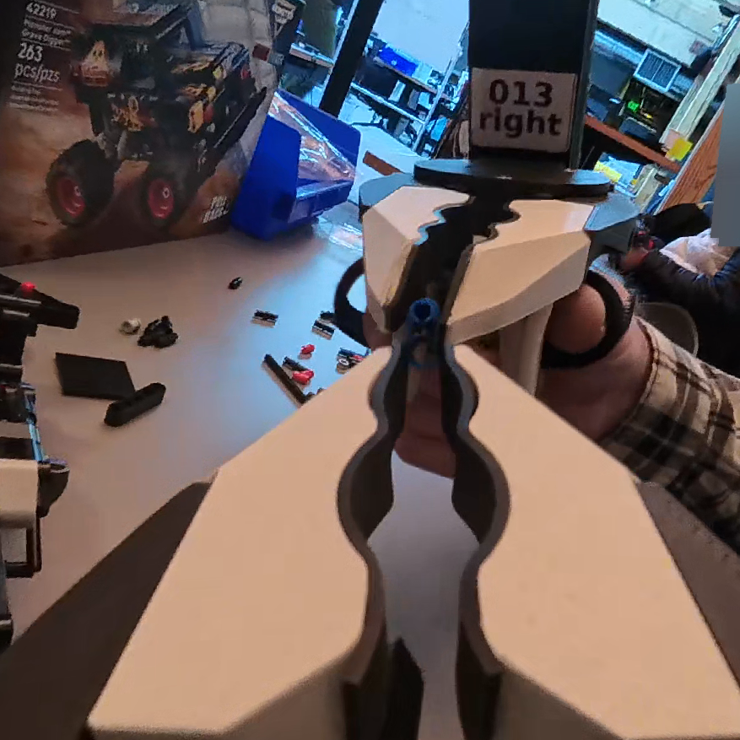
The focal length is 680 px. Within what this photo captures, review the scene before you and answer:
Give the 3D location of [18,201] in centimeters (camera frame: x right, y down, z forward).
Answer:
(-18.2, -8.7, 38.7)

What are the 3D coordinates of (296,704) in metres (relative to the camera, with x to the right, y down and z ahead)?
(-0.007, 0.033, 0.065)

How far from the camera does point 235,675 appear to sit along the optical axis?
68 mm

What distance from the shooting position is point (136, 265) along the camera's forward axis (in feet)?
1.578

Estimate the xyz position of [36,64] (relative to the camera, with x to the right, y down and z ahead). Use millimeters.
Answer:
(-157, -144, 356)

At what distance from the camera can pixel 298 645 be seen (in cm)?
7.1

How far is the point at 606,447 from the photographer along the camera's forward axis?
321 mm

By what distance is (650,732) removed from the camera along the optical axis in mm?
59

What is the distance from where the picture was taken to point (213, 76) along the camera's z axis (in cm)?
48.3

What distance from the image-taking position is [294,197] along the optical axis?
607mm

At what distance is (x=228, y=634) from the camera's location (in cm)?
7.3

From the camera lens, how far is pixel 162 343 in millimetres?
395

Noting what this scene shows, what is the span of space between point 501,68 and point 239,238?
397mm
